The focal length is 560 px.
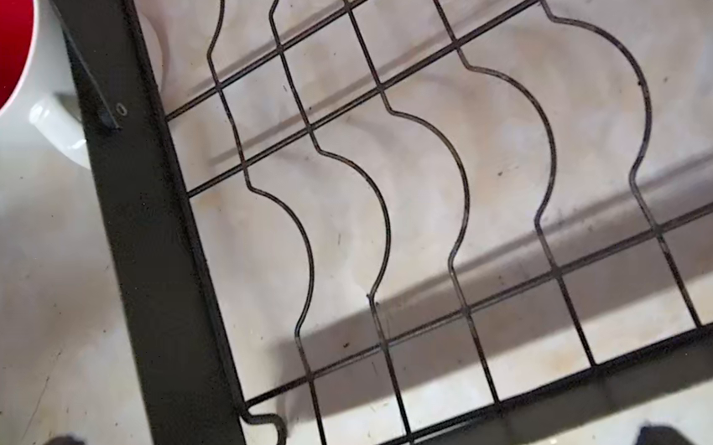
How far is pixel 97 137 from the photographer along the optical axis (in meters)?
0.232

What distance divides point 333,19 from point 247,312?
0.437 ft

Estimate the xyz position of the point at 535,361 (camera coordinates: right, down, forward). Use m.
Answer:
(0.070, 0.049, 0.228)

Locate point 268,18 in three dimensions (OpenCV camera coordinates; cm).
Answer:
(-4.2, -9.2, 26.1)

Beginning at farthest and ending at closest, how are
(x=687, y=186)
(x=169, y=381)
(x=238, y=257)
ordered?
(x=238, y=257) > (x=169, y=381) > (x=687, y=186)

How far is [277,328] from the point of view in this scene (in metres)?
0.265

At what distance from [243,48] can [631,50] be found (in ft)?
0.559

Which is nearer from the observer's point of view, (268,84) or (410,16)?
(410,16)

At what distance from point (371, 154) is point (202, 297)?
0.308 feet

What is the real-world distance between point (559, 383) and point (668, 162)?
8.7cm

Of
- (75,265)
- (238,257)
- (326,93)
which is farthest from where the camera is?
(75,265)

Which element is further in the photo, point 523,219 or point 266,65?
point 266,65

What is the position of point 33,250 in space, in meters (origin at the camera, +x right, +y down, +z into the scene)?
(-0.188, 0.013, 0.330)

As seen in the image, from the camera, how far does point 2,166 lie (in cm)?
34.2

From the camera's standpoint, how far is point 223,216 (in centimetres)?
27.6

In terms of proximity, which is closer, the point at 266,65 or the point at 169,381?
the point at 169,381

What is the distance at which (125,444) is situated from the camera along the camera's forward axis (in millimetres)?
301

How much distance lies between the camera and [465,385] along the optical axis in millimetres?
237

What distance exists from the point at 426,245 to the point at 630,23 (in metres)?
0.113

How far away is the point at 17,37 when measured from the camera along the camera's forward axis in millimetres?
286

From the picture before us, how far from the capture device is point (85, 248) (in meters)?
0.316

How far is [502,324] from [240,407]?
0.391 ft

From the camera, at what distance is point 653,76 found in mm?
205
